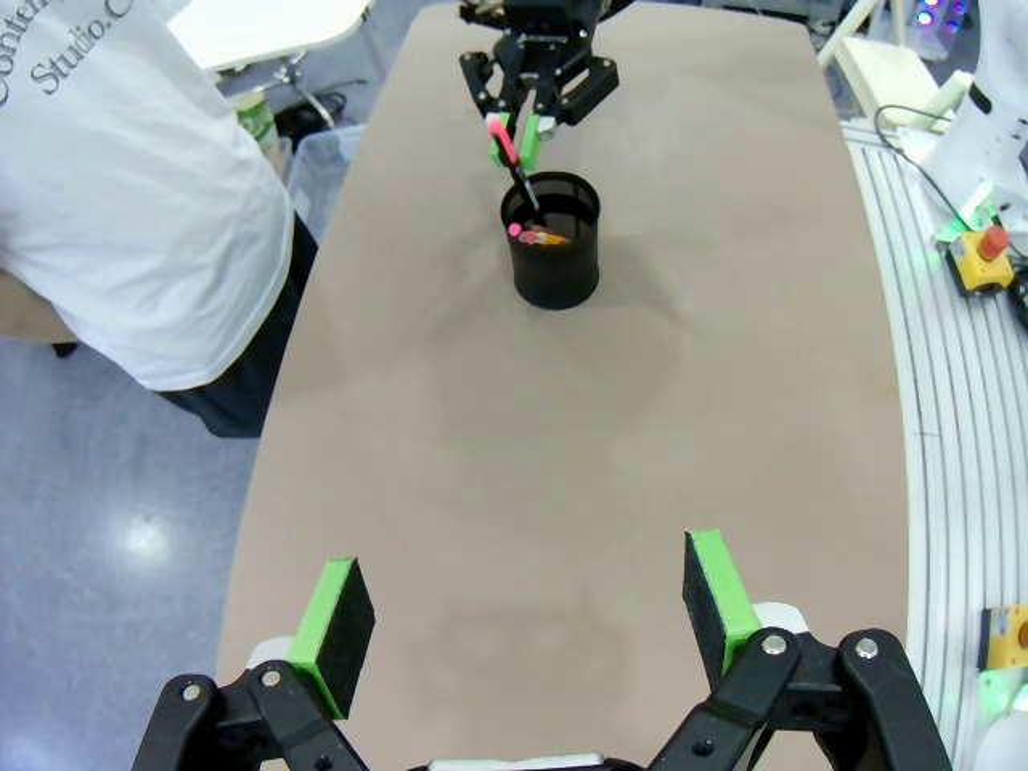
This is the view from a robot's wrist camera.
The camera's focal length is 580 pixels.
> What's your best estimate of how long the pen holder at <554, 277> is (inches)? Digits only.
4.9
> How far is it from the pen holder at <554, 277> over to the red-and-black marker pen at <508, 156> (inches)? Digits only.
4.8
